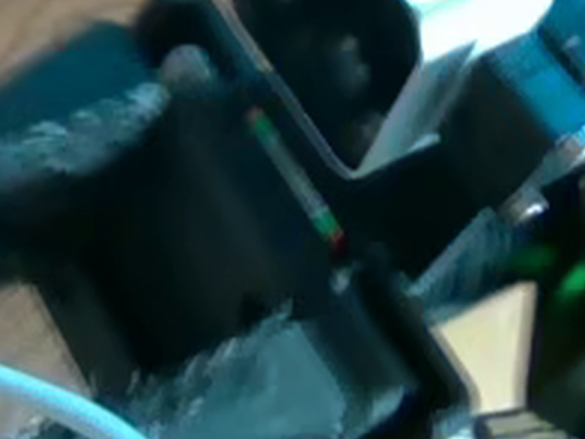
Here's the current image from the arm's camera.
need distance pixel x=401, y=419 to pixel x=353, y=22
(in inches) 2.9
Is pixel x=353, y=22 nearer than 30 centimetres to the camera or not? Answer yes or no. yes
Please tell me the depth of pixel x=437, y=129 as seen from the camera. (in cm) 14.6
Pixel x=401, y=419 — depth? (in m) 0.167
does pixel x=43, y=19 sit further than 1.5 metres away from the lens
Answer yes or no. no
